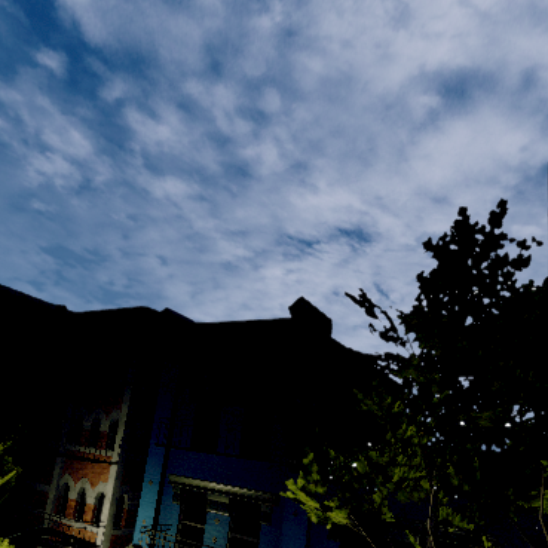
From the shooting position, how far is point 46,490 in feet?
53.1

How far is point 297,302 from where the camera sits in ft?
41.6

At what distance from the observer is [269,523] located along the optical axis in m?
11.5

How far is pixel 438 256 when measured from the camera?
24.7 ft

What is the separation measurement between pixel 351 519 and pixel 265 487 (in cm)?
533

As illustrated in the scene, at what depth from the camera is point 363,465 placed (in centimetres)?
810

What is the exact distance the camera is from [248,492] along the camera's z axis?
11945mm

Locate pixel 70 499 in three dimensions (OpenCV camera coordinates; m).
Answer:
(-7.30, 8.03, 15.44)

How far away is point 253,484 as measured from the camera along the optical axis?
12.2 meters

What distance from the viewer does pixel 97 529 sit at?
14.3m

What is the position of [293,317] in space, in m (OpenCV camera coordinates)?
(0.46, 1.18, 12.64)

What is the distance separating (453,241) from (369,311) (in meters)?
1.62

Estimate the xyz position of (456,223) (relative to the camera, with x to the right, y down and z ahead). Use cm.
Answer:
(258, -67, 727)

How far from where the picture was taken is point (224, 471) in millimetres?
12770
